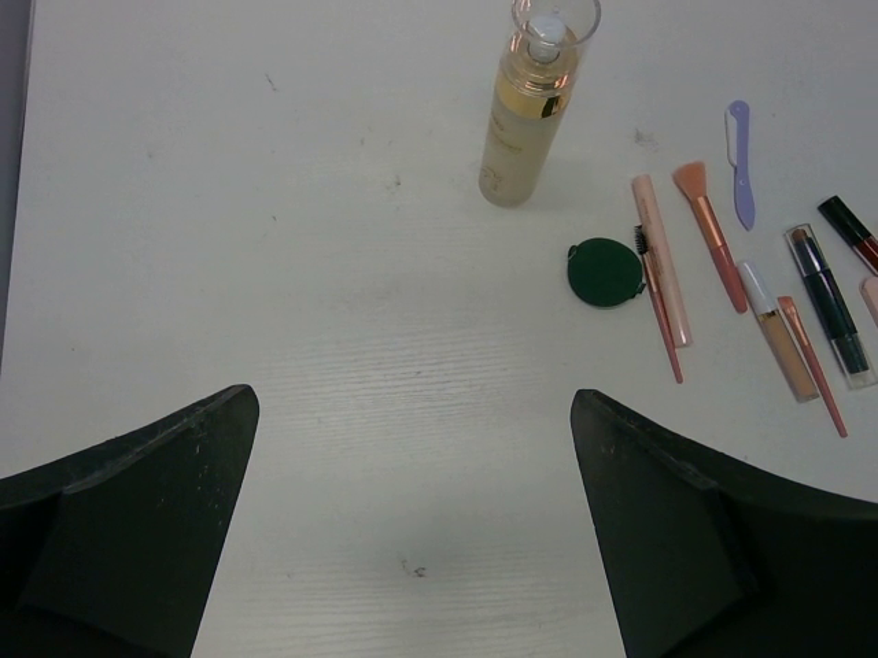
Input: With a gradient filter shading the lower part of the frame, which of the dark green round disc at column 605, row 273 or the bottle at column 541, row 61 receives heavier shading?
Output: the dark green round disc
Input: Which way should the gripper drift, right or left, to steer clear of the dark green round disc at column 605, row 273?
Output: left
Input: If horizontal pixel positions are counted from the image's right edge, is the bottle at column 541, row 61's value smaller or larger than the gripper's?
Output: smaller
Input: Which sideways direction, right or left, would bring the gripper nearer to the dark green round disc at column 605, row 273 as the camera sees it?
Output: right
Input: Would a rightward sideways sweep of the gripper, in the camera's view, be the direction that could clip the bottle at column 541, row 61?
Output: yes
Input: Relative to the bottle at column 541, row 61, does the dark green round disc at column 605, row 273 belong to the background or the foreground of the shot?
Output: the background
